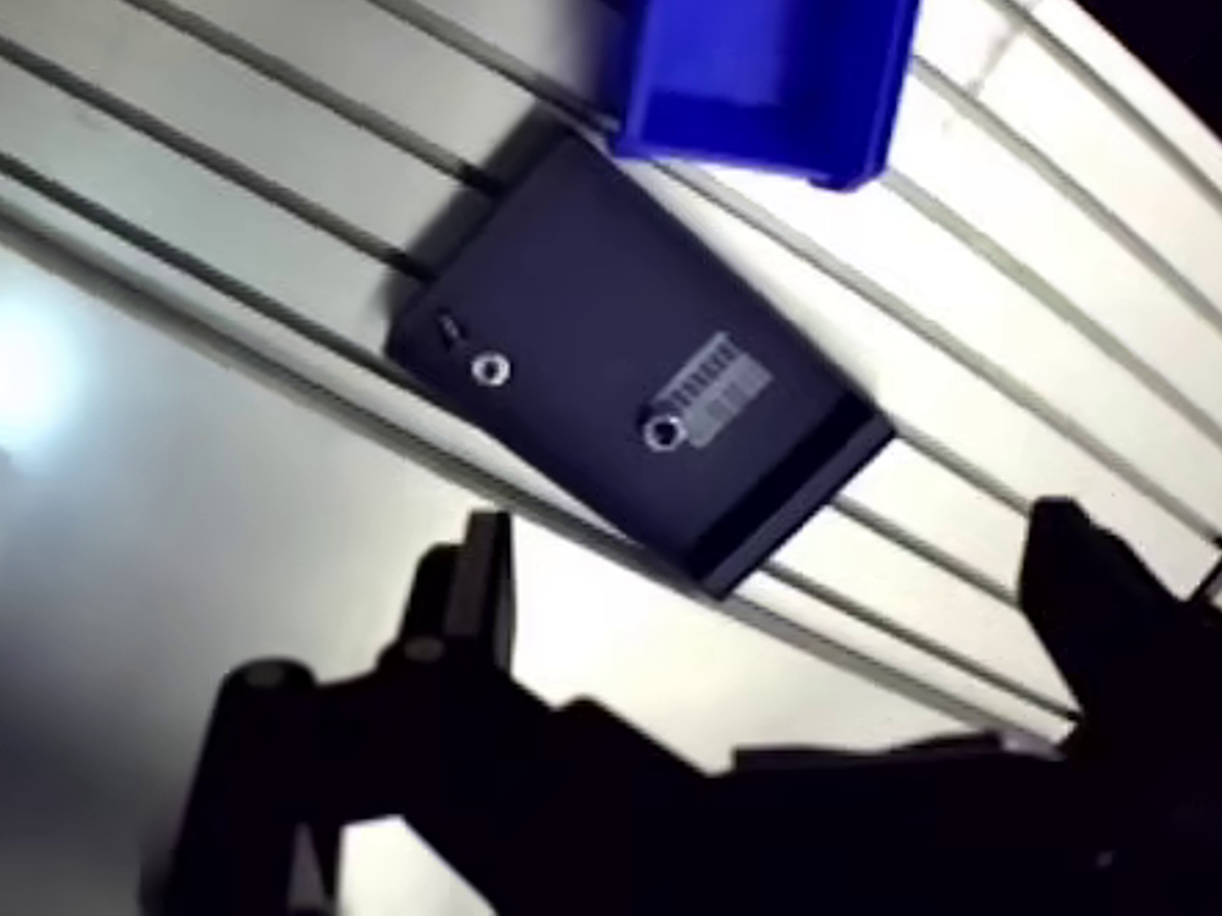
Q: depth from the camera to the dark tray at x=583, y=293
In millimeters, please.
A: 475 mm, roughly.
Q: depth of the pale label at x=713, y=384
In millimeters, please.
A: 495 mm, roughly.
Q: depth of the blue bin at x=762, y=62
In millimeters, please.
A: 438 mm, roughly.
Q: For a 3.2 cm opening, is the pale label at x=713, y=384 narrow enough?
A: No
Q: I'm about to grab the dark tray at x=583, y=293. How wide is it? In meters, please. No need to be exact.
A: Just about 0.13 m.
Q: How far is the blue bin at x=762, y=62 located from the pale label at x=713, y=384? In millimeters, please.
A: It comes to 151 mm.
